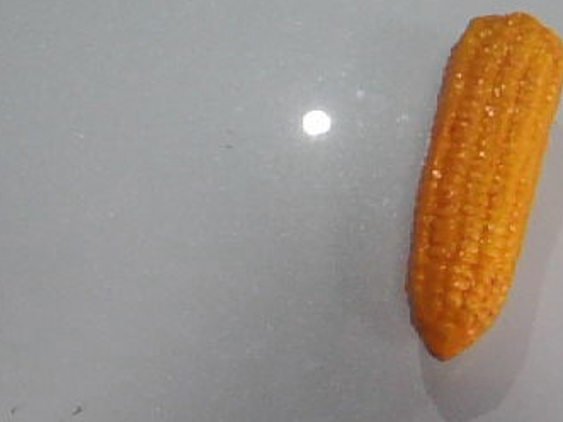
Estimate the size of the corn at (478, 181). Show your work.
Actual span ≈ 13.3 cm
Endpoints: (435, 354), (520, 14)
Apparent span = sqrt((520 - 435)^2 + (354 - 14)^2) = 350 px
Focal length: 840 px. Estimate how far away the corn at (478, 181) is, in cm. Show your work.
Distance from the camera = focal length * actual span / apparent span = 840 * 13.3 / 350 = 31.9 cm
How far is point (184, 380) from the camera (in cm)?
30.9
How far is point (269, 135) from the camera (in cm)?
34.8
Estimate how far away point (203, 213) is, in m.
0.34
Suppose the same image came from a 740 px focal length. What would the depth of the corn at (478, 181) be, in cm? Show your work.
Distance from the camera = focal length * actual span / apparent span = 740 * 13.3 / 350 = 28.1 cm
